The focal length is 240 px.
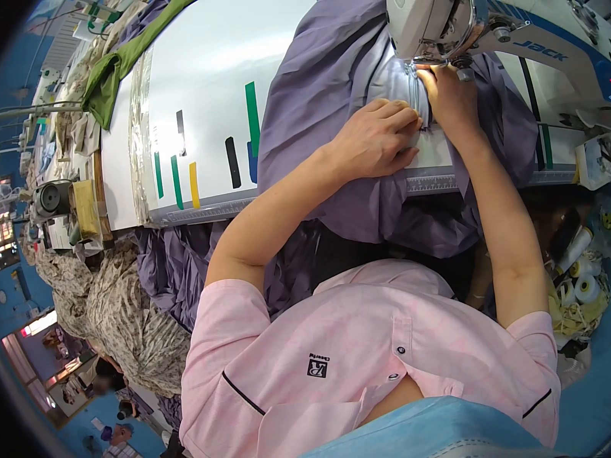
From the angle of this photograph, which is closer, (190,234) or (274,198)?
(274,198)

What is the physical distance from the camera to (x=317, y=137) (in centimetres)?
32.3

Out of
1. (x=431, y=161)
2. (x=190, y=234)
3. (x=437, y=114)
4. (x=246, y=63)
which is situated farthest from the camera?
(x=190, y=234)

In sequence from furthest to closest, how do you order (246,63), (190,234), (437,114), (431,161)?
(190,234)
(246,63)
(431,161)
(437,114)

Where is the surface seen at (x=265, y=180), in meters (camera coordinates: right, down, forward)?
(-0.062, -0.074, 0.358)

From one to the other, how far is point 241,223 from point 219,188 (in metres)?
0.117

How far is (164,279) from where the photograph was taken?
68.5cm

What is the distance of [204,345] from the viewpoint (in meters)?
0.213

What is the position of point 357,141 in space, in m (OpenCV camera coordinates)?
(0.063, -0.108, 0.273)

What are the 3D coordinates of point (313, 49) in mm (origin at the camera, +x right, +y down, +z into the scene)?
(5, -253, 264)

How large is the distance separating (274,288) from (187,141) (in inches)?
15.33

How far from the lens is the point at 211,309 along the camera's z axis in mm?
255

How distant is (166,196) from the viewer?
0.436 metres

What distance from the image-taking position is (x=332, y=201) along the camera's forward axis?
346mm

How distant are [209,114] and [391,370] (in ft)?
1.546

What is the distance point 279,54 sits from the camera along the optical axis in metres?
0.304

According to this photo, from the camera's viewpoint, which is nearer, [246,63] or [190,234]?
[246,63]

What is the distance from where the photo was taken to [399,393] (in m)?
0.175

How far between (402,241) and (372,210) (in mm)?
224

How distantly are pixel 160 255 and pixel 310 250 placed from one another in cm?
47.8

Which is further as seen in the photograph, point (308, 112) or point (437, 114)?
point (308, 112)

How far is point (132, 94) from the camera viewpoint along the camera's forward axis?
0.406 m

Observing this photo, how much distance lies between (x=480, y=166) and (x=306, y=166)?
22.5 cm
